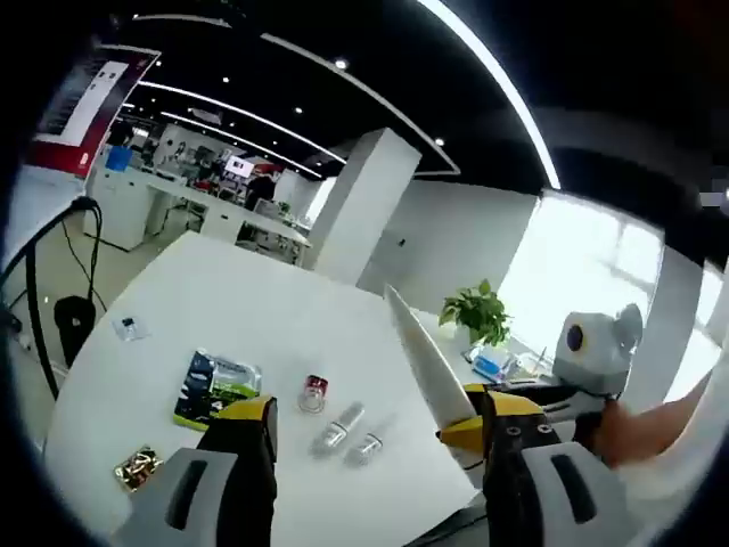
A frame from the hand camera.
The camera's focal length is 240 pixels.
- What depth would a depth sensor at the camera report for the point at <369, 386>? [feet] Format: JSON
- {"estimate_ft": 1.6}
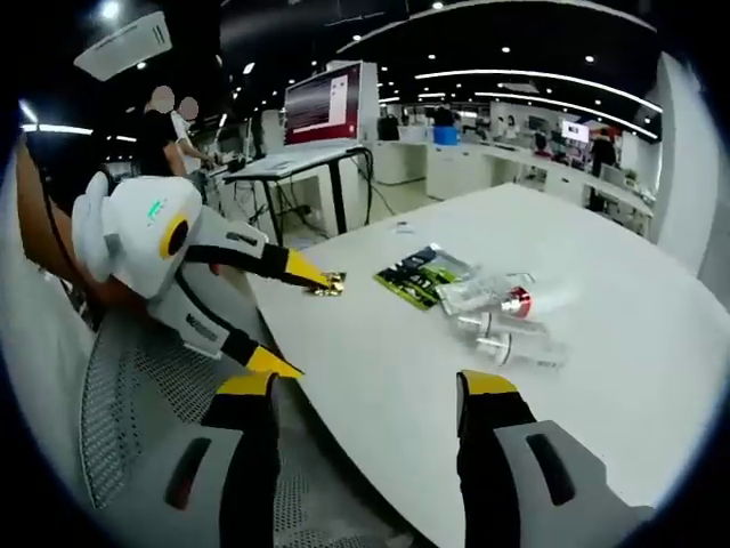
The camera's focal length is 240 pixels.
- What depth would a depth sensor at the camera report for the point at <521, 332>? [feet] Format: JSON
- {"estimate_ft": 0.8}
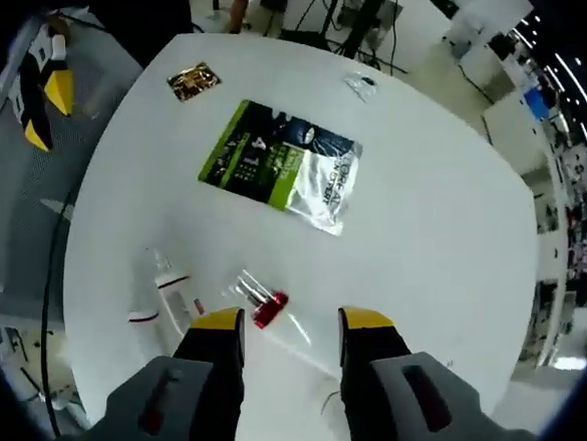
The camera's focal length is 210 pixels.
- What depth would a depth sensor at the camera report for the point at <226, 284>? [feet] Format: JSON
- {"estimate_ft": 0.7}
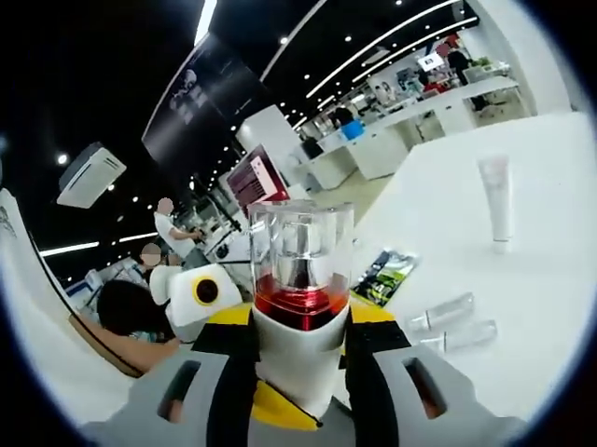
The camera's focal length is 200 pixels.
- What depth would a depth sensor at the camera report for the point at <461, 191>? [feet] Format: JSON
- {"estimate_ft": 1.4}
